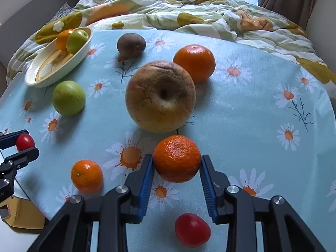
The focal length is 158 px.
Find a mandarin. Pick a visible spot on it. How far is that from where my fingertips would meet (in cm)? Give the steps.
Where the fingertips would meet: pixel (176, 163), depth ≈ 12.9 cm
Mandarin: pixel (177, 158), depth ≈ 10.2 cm
Ahead = object depth - fingertip depth = 10.2 - 12.9 = -2.7 cm
Right of the fingertips ≈ 0.0 cm
Down from the fingertips ≈ -1.1 cm
Total distance = √(ahead² + right² + down²) = √((-2.7)² + 0.0² + (-1.1)²) = 2.9 cm
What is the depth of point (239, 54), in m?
0.249
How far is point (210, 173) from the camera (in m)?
0.089
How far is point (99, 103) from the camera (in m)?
0.209
